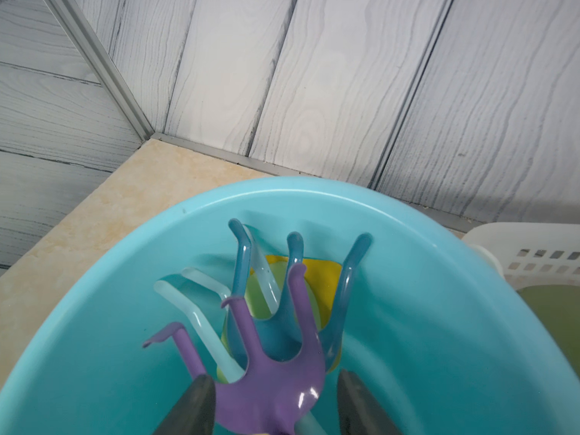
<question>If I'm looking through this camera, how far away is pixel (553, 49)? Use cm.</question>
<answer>Maybe 21.6 cm.</answer>
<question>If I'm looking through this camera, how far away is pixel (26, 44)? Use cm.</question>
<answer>Maybe 38.2 cm.</answer>
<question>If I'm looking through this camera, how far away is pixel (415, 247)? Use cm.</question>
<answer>Maybe 11.9 cm.</answer>
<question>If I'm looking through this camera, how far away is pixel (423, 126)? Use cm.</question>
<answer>Maybe 29.5 cm.</answer>
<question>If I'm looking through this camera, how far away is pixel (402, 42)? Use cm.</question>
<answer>Maybe 25.4 cm.</answer>
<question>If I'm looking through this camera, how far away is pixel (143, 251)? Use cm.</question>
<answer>Maybe 13.8 cm.</answer>
